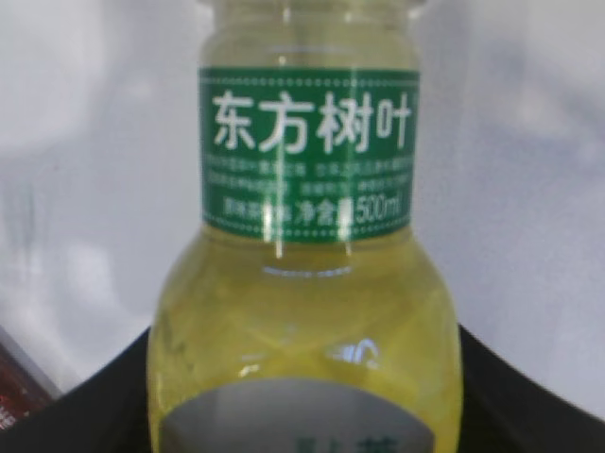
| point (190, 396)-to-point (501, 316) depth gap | 6.4 cm |
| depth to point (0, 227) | 12.5 cm |
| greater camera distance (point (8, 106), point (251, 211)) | point (8, 106) |
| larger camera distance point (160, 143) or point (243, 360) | point (160, 143) |
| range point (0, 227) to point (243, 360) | 9.2 cm |
